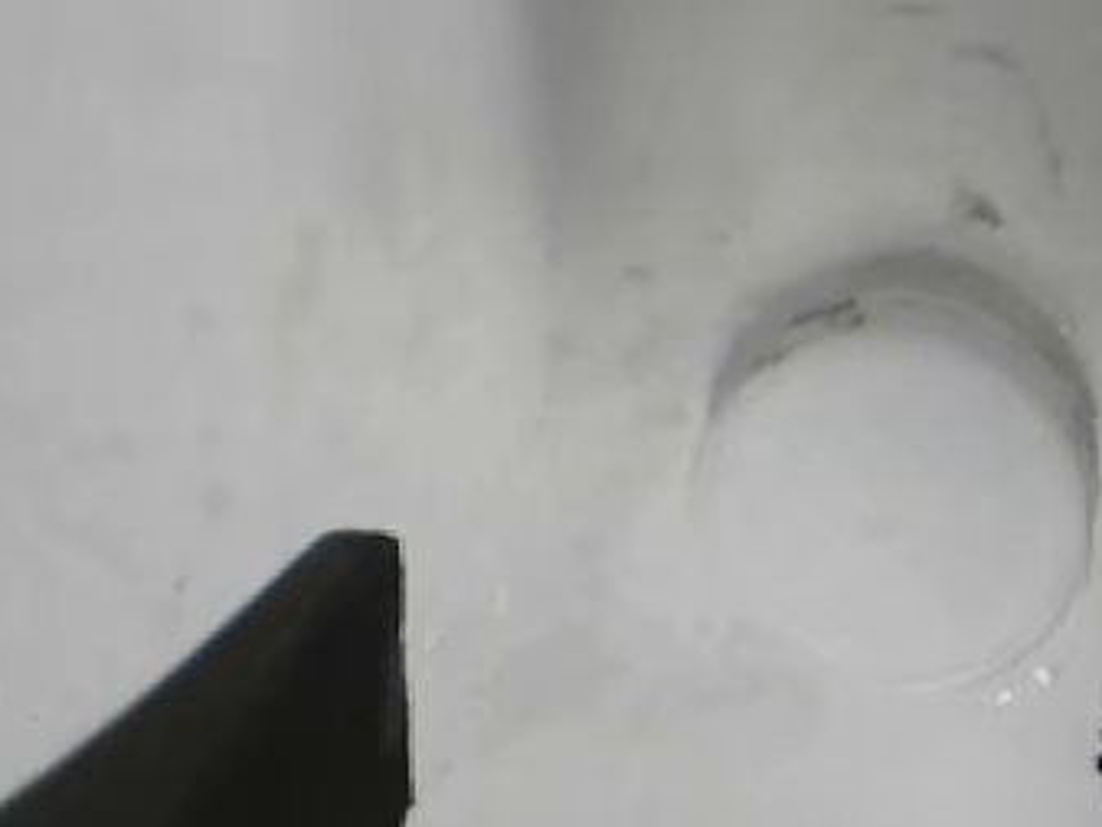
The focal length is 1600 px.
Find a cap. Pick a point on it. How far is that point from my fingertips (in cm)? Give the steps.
Where the fingertips would meet: pixel (764, 642), depth ~ 12.1 cm
Cap: pixel (897, 472), depth ~ 15.2 cm
Ahead = object depth - fingertip depth = 15.2 - 12.1 = 3.1 cm
Right of the fingertips ~ 1.2 cm
Down from the fingertips ~ -1.0 cm
Distance = sqrt(ahead**2 + right**2 + down**2) = sqrt(3.1**2 + 1.2**2 + (-1.0)**2) = 3.5 cm
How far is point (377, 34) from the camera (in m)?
0.150
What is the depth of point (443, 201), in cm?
15.4
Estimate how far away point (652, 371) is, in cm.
15.6
